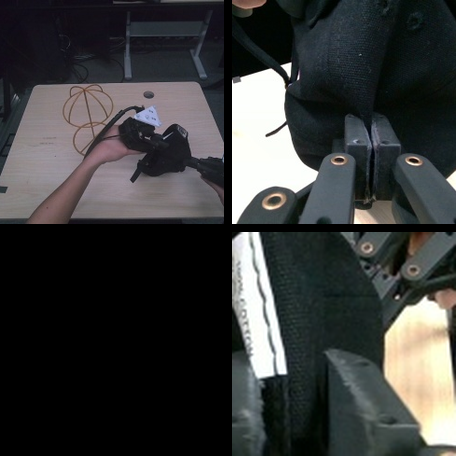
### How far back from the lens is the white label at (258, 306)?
About 9.5 cm

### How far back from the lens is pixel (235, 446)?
About 7.2 cm

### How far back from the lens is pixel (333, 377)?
About 9.6 cm

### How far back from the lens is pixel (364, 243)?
About 21.5 cm

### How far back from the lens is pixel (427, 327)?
About 40.4 cm

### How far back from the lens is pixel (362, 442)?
About 7.8 cm

